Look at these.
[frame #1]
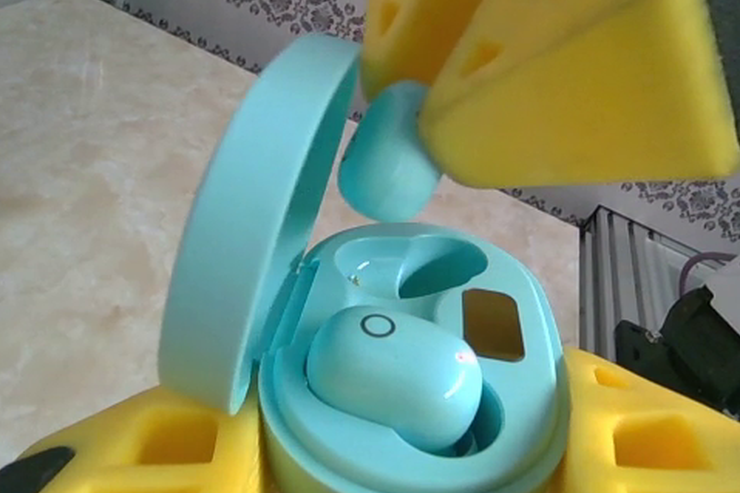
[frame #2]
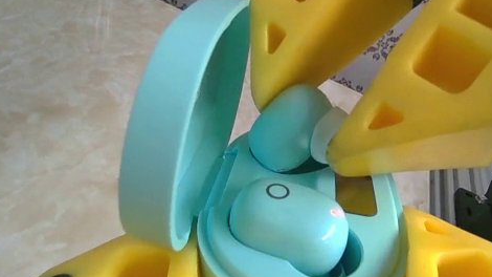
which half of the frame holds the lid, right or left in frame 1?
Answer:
left
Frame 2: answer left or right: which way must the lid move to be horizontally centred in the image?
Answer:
right
